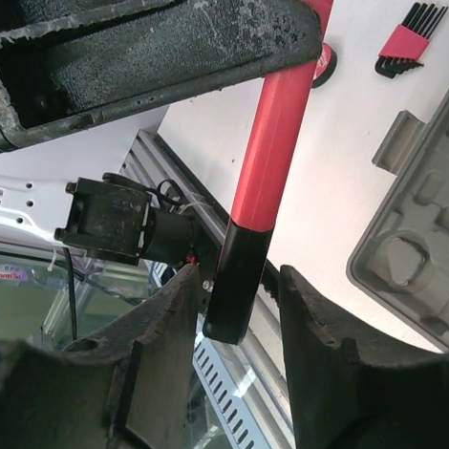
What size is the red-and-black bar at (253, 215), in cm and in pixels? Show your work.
True size ≈ 9.7 cm
Opposite edges: (221, 340), (291, 69)
Apparent size = √((291 − 221)² + (340 − 69)²) = 280 px
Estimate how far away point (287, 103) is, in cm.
10.8
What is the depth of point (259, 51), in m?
0.10
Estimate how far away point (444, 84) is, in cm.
27.6
